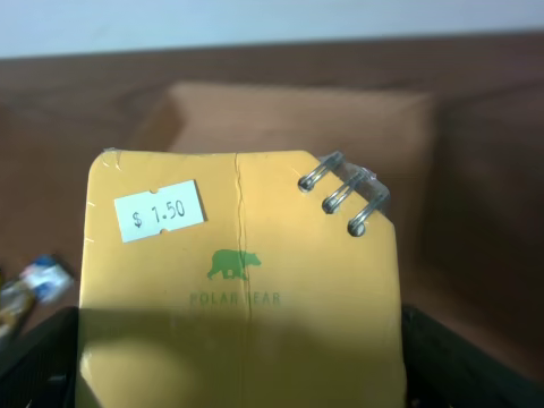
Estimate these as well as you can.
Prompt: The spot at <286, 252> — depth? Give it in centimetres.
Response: 8.5 centimetres from the camera.

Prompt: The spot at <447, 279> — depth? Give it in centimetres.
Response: 30.0 centimetres from the camera.

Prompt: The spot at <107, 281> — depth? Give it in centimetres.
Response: 8.1 centimetres from the camera.

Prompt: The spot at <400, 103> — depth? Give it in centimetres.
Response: 38.5 centimetres from the camera.

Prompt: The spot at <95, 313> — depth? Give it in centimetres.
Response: 7.8 centimetres from the camera.

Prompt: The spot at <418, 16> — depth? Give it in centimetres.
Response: 40.5 centimetres from the camera.

